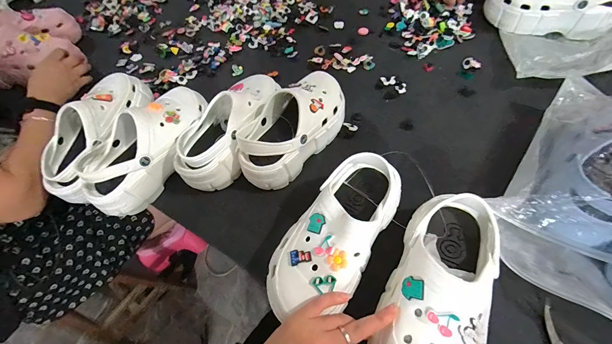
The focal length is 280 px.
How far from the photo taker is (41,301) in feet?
2.018

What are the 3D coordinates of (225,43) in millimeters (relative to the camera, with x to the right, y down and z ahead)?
(-213, -340, 727)

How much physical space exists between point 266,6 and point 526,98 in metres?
0.699

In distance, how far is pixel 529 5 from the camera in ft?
1.975

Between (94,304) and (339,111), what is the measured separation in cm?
130.1

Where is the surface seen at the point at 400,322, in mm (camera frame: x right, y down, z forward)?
(97, 155, 285)

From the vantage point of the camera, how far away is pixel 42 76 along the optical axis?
573 mm

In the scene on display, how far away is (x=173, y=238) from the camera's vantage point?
43.17 inches

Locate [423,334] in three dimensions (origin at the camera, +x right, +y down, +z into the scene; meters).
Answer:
(0.117, 0.161, 0.273)

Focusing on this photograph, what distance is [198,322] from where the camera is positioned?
1.108m

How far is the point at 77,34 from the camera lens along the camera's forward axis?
2.642 feet

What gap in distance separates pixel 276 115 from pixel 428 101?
1.032 feet

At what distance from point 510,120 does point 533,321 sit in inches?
13.57

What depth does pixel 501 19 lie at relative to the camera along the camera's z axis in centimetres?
64.2

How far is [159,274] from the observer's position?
1131 millimetres

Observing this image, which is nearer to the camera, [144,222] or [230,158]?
[230,158]

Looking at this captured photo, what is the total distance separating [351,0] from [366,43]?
218mm

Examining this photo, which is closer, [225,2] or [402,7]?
[402,7]

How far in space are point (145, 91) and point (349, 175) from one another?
0.460 meters

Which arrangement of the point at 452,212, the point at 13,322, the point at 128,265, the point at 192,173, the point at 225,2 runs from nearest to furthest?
the point at 452,212 < the point at 192,173 < the point at 13,322 < the point at 225,2 < the point at 128,265

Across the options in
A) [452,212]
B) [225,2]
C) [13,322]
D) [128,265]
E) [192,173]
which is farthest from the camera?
[128,265]

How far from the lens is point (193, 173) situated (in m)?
0.423

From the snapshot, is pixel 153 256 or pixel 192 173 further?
pixel 153 256
